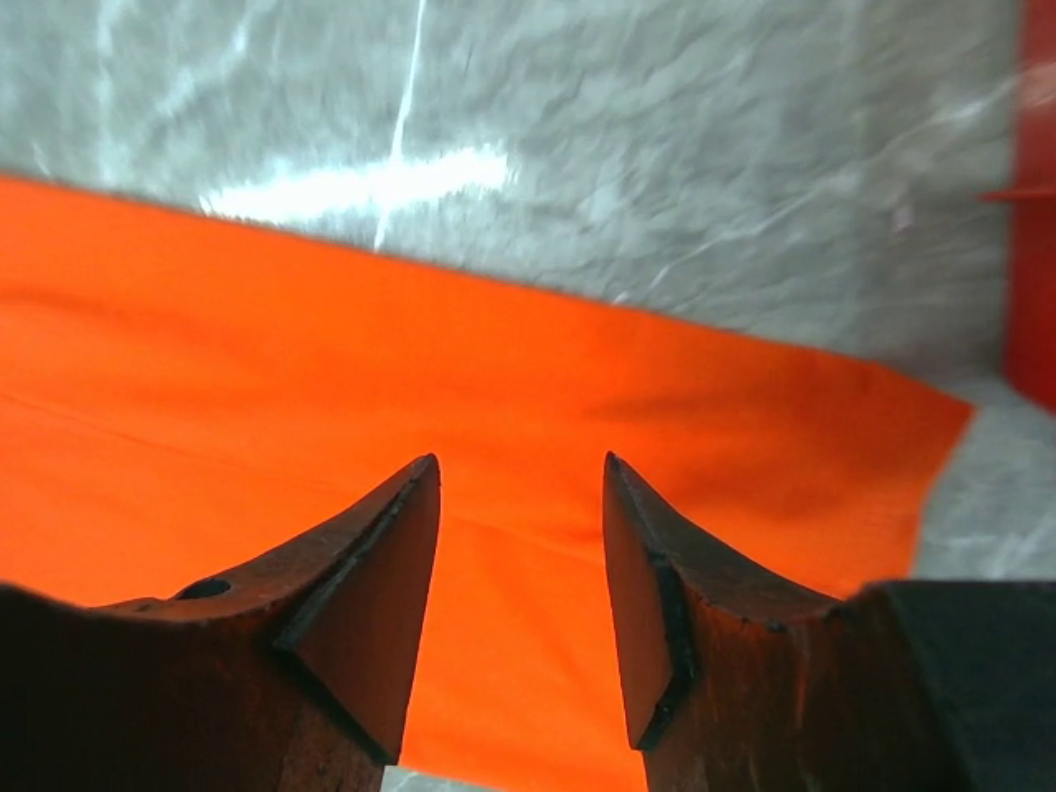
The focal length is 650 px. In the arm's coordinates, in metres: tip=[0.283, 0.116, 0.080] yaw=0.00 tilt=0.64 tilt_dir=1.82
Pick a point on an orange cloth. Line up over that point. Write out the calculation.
Orange cloth: at (215, 380)
Spot straight below the gripper: (566, 393)
Error right in the picture ≈ -0.126 m
Error up in the picture ≈ 0.001 m
Picture right, in the arm's axes = (cos(yaw), sin(yaw)) = (cos(0.00), sin(0.00)) = (1.000, 0.000)
Picture up, in the arm's axes = (-sin(yaw), cos(yaw)) = (0.000, 1.000)
Move = error right × picture right + error up × picture up = -0.126 × (1.000, 0.000) + 0.001 × (0.000, 1.000) = (-0.126, 0.001) m
Goal = tip + move = (0.283, 0.116) + (-0.126, 0.001) = (0.157, 0.117) m
Distance to move = √((-0.126)² + 0.001²) = 0.126 m
Already lined up (within 0.02 m)? 0.126 ≥ 0.02, so no
